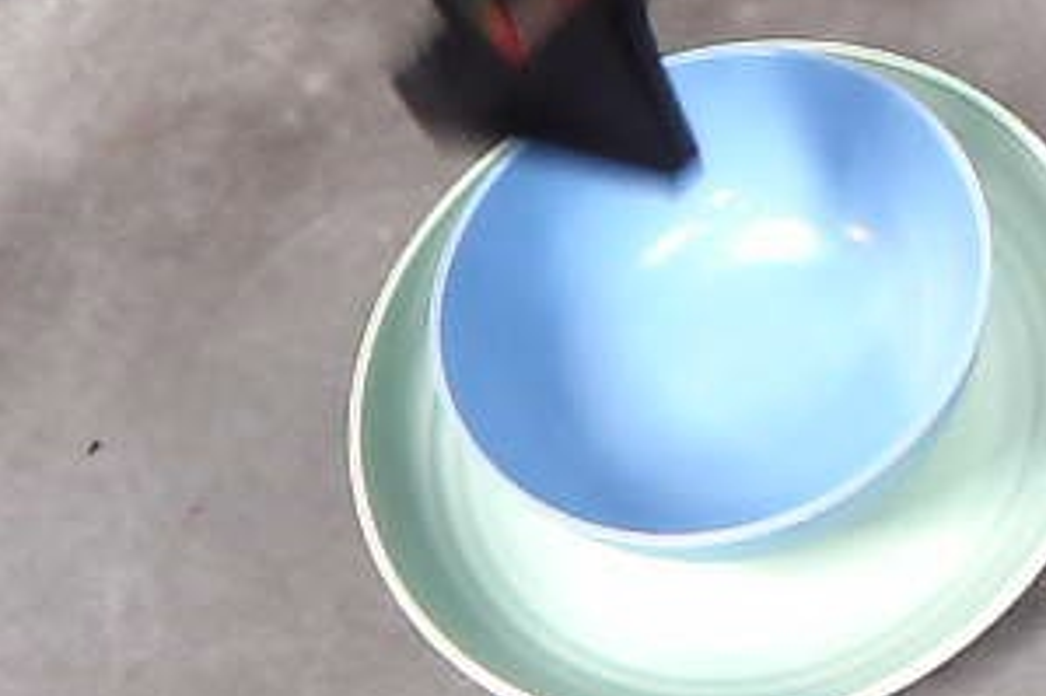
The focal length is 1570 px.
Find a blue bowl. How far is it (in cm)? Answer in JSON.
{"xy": [694, 358], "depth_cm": 42.7}
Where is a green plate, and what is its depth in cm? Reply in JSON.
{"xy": [764, 638], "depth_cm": 39.0}
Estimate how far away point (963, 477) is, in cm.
39.7
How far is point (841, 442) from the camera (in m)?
0.405
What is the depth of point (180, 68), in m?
0.523
